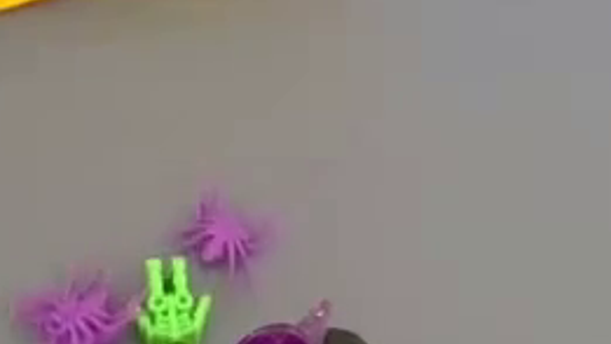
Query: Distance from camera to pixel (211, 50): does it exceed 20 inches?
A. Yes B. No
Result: B
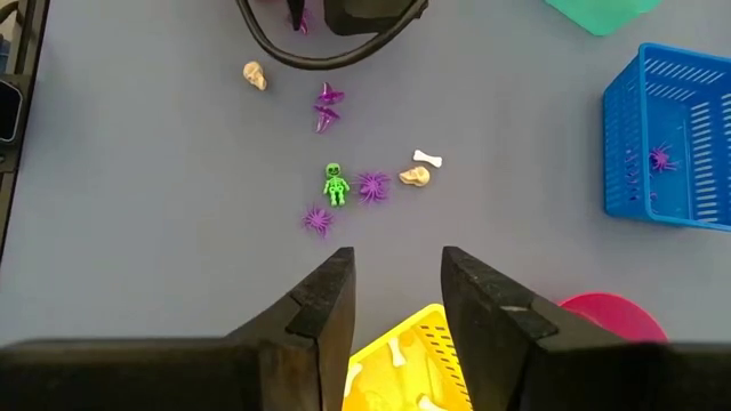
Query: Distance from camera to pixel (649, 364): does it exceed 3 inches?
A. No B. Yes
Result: A
